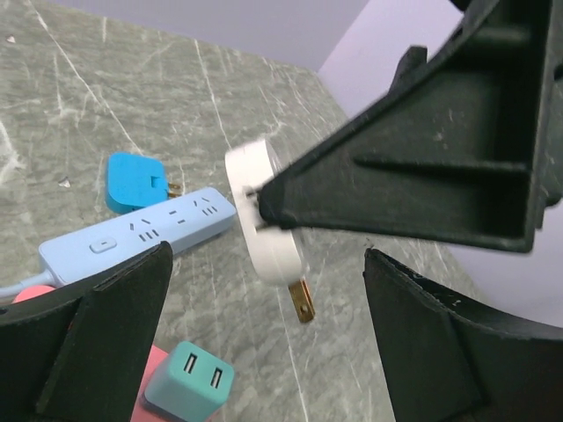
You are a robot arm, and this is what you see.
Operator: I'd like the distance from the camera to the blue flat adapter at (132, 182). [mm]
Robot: 326 mm
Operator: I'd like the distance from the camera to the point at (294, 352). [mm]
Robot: 335 mm
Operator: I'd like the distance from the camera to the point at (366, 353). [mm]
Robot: 387 mm
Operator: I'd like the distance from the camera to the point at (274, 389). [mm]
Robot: 302 mm
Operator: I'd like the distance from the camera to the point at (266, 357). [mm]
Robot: 317 mm
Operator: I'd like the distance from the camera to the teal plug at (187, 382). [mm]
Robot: 191 mm
